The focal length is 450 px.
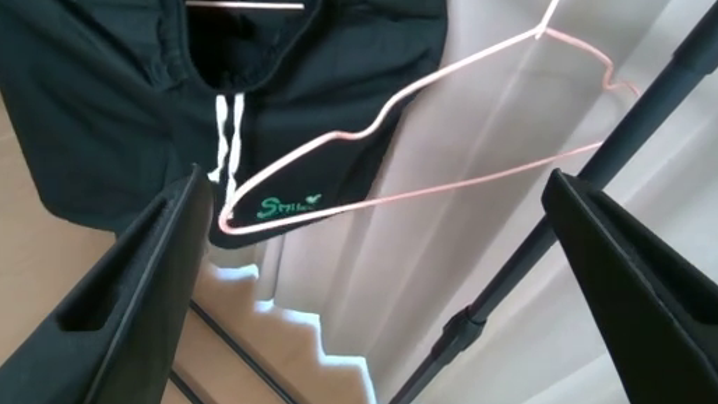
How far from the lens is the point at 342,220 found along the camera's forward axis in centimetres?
101.8

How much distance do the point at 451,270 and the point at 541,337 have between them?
7.98 inches

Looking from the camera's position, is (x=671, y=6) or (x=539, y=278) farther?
(x=539, y=278)

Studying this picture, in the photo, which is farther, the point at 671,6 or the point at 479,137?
the point at 479,137

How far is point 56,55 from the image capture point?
40.6cm

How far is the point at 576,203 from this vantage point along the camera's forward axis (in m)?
0.123

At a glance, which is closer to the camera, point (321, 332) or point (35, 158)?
point (35, 158)

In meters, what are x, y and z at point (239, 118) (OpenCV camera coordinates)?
(-0.125, -0.087, 0.471)

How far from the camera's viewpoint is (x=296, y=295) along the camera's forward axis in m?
1.262

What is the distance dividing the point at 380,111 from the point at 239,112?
0.178 metres

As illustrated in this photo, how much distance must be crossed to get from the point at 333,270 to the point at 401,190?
41.5cm

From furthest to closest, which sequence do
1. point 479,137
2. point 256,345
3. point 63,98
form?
point 256,345
point 479,137
point 63,98

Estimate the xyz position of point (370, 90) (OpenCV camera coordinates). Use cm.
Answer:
(1.4, -13.2, 53.6)

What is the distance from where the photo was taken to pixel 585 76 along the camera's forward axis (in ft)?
1.817

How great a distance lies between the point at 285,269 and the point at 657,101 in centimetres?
100.4

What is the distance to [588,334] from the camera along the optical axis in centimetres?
74.3

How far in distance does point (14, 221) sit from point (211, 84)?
1285 mm

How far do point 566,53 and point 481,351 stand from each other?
67.2 centimetres

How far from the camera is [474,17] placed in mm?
597

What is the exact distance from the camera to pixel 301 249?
3.650ft

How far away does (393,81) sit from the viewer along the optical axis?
21.22 inches

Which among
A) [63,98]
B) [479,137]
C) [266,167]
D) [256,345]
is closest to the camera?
[63,98]

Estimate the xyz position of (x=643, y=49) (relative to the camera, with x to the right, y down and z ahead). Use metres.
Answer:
(0.310, -0.166, 0.500)
